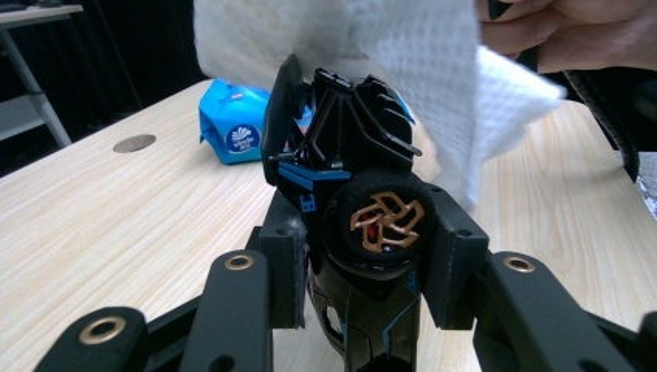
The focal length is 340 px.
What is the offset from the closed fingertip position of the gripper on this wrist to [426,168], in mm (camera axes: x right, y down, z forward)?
(85, -25, 210)

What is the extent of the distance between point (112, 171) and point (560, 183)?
0.43 meters

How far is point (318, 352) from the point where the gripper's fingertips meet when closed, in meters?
0.11

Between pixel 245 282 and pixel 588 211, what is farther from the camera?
pixel 588 211

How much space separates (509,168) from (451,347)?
0.20 metres

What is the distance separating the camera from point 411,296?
92 mm

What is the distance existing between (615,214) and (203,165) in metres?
0.36

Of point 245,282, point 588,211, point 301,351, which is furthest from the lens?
point 588,211

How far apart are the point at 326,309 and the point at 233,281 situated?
48mm

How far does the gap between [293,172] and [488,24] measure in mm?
126

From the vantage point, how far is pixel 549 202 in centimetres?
26.7

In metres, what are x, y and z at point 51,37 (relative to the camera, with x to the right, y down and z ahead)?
(-1.310, -0.702, 1.581)

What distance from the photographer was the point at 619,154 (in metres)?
0.32

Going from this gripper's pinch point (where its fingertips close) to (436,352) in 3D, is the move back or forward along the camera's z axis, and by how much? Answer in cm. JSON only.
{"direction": "forward", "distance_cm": 6.3}

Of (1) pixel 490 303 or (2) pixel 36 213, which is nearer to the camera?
(1) pixel 490 303

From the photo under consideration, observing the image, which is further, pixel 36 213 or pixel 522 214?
pixel 36 213

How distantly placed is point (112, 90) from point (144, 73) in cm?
20.8

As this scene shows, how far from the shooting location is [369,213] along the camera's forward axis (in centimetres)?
8.3

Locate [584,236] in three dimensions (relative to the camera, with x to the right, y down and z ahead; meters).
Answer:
(0.180, 0.035, 0.235)

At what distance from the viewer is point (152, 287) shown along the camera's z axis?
0.22m

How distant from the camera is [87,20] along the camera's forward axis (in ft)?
5.20

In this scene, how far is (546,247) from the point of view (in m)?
0.23

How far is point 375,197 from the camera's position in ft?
0.27

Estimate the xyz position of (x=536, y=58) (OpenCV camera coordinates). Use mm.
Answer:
(108, -66, 173)

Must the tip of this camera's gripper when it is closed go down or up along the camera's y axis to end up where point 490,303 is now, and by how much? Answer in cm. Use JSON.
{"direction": "down", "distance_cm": 1.7}

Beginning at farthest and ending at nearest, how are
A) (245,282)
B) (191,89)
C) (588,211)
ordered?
(191,89), (588,211), (245,282)

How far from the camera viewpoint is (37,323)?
0.21 meters
